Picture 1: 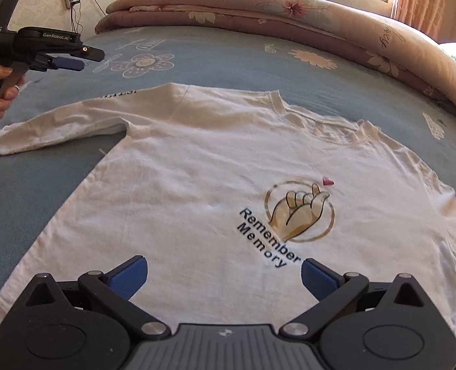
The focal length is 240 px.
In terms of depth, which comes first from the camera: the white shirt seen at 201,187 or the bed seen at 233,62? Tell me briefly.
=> Looks like the white shirt.
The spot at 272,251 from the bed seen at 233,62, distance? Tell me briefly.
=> approx 18.9 in
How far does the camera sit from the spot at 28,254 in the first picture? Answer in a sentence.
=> Its depth is about 7.3 in.
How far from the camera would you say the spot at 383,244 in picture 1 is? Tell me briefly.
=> 8.5 in from the camera.
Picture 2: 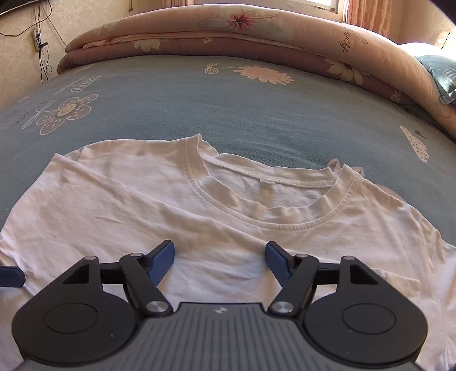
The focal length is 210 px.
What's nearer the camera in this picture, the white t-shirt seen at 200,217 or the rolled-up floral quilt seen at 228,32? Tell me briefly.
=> Should be the white t-shirt.
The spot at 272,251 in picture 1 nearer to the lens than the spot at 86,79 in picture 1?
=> yes
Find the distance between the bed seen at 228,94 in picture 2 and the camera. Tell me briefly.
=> Looks like 13.8 in.
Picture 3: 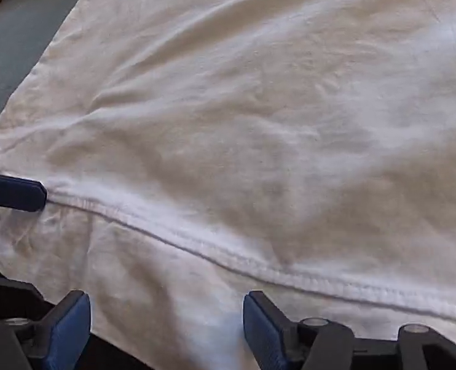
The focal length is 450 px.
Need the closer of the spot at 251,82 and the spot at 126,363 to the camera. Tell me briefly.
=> the spot at 126,363
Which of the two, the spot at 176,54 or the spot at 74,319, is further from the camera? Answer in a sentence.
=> The farther one is the spot at 176,54.
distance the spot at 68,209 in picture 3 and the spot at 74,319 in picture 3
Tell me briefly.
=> Around 5.8 in, point to point.
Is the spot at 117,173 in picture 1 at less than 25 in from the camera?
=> yes
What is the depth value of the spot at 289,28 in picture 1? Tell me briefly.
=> Somewhere near 29.0 in.
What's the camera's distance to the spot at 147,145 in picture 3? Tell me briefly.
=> Maybe 9.2 in.
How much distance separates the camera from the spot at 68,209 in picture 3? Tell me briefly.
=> Approximately 9.6 in.
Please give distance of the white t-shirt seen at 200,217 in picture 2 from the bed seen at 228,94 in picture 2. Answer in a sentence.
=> It's about 10.5 in.
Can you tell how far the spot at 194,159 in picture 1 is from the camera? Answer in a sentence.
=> The depth is 11.3 in.
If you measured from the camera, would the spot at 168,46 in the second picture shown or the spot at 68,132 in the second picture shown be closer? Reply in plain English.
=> Looks like the spot at 68,132 in the second picture shown.
